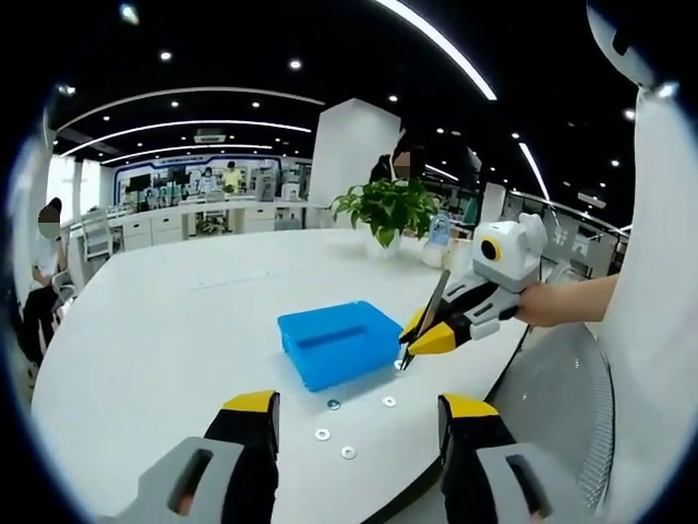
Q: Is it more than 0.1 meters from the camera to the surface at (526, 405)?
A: Yes.
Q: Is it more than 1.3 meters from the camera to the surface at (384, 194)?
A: No.
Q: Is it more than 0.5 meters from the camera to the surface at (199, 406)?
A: No.
